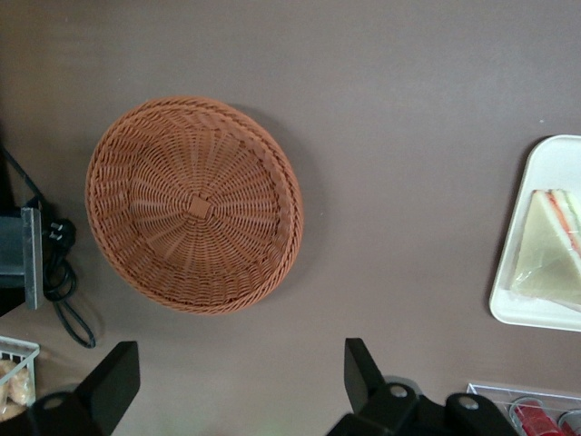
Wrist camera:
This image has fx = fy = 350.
Which is the more faraway one, the sandwich at (547,251) or the spot at pixel (150,399)?
a: the sandwich at (547,251)
b: the spot at pixel (150,399)
=> b
what is distance of the spot at pixel (543,314) to the camera
a: 5.5 inches
b: 37.7 inches
c: 19.8 inches
d: 10.4 inches
=> c
From where this photo was taken, how far away is the spot at pixel (263,195)?
a: 38.1 inches
b: 18.9 inches
=> b
Tell me the distance between the sandwich at (547,251) and the spot at pixel (150,399).
a: 12.3 inches
b: 26.5 inches
=> b
So which is further, the spot at pixel (462,29) or the spot at pixel (155,148)?
a: the spot at pixel (155,148)
b: the spot at pixel (462,29)
=> a
Tell me the distance from the camera to the spot at pixel (226,70).
a: 17.7 inches
b: 12.0 inches
=> a
Find the depth of the spot at pixel (461,128).
a: 17.3 inches
b: 8.2 inches
c: 3.8 inches
=> a
